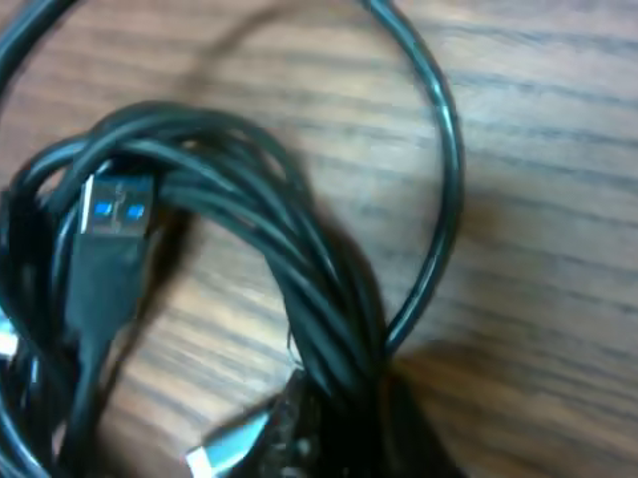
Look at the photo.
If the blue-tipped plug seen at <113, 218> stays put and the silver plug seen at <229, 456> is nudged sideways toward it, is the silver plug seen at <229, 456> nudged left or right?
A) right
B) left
B
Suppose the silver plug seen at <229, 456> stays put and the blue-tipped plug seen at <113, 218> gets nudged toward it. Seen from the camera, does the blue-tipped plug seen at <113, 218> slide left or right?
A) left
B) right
B
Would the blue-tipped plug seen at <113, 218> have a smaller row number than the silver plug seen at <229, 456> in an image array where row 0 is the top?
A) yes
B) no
A
